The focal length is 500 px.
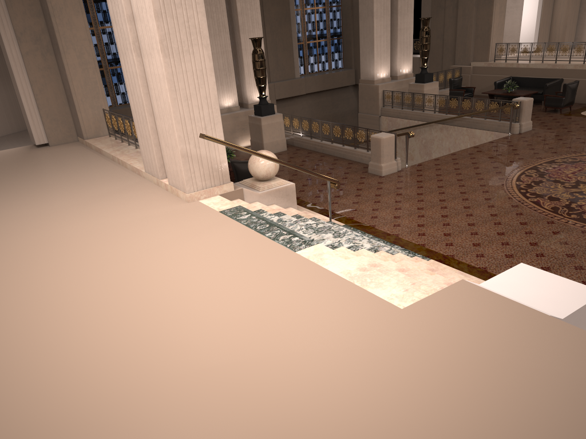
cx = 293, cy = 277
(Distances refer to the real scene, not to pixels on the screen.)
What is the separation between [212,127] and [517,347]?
5.07m

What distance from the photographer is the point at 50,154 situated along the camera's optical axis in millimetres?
11011

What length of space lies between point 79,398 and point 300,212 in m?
5.03

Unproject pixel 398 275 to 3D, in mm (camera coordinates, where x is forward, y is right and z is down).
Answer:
(5009, 1043, -15)

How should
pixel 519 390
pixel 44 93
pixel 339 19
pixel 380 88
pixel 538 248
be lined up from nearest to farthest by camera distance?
1. pixel 519 390
2. pixel 538 248
3. pixel 44 93
4. pixel 380 88
5. pixel 339 19

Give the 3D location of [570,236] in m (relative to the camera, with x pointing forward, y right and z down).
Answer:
(7.37, 4.06, -0.60)

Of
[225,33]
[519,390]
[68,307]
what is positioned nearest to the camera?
[519,390]

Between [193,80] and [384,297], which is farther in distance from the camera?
[193,80]

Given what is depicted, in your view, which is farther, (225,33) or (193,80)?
(225,33)

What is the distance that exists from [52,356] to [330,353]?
221 centimetres

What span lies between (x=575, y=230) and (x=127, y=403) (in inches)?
273

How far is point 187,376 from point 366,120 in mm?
15218

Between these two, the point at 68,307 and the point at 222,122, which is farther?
the point at 222,122

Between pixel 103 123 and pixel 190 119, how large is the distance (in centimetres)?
579

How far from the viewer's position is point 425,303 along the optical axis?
4.25 metres

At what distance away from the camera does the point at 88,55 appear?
1092 cm

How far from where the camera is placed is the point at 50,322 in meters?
4.49

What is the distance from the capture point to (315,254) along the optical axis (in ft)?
17.4

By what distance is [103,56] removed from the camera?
60.1 ft

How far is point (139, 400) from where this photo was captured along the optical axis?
3.45 meters

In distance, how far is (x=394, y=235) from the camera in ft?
26.0

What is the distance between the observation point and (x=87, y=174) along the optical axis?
29.9ft

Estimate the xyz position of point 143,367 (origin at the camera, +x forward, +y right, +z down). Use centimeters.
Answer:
(378, -112, 68)
